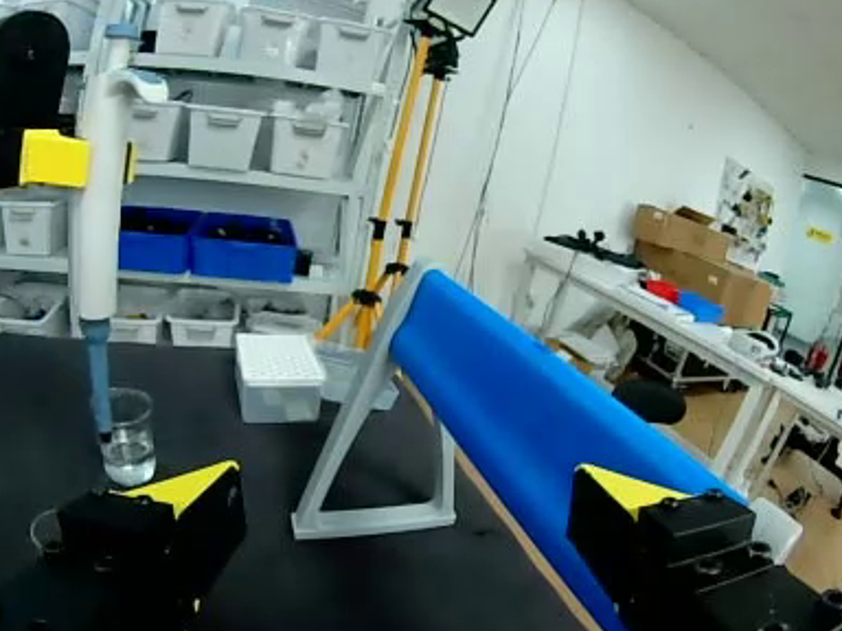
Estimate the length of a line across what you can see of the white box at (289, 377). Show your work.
Real size ≈ 10.9 cm
Edges: (237, 377), (325, 377)
Size in the image = 325 - 237 = 88 px
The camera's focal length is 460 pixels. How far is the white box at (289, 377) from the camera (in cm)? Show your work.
Depth = focal length · real size / size in the image = 460 · 10.9 / 88 = 57.0 cm
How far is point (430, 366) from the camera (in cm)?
28.6
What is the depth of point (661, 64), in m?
2.725
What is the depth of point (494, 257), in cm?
279.1
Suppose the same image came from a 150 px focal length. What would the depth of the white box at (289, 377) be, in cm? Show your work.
Depth = focal length · real size / size in the image = 150 · 10.9 / 88 = 18.6 cm
